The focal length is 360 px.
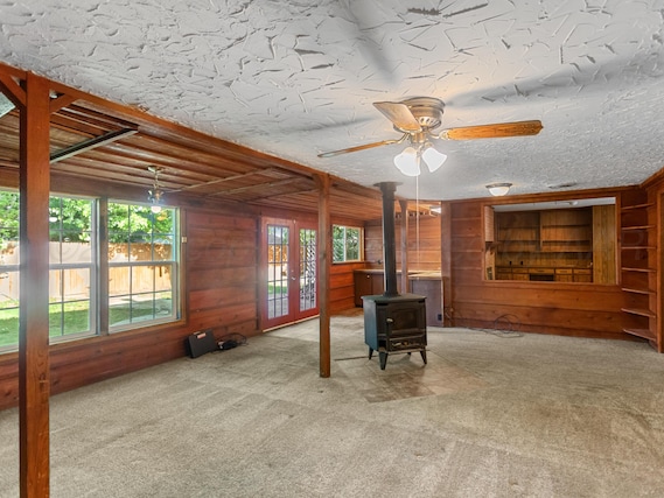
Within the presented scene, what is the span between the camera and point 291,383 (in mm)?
3812

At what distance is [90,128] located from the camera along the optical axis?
2.59 meters

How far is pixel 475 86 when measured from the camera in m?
1.92

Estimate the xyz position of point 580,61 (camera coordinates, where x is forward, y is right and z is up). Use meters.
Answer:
(1.66, 1.18, 0.89)

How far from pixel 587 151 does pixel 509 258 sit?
17.8ft

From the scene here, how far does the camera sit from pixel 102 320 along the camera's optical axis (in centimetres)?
422

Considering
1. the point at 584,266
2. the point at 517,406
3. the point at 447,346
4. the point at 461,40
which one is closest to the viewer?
the point at 461,40

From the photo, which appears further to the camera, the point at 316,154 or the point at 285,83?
the point at 316,154

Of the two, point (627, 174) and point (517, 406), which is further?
point (627, 174)

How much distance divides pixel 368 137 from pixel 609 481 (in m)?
2.72

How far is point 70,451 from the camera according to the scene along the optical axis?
2589 millimetres

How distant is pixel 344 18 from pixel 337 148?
1.80 meters

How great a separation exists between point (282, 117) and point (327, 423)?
2.34 metres

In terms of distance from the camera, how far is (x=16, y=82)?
1.79 m

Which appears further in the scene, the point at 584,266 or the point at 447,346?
the point at 584,266

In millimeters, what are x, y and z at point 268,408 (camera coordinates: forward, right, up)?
(3205, -551, -1408)

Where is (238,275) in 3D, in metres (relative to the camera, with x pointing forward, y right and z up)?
(5.96, -1.52, -0.44)

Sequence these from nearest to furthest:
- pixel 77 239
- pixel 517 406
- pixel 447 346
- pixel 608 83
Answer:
pixel 608 83 < pixel 517 406 < pixel 77 239 < pixel 447 346

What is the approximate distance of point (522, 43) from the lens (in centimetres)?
152

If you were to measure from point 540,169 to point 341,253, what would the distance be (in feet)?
17.0

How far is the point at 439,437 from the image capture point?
2616mm

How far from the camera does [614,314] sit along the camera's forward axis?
17.6 feet

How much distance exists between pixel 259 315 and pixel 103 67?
4947 mm
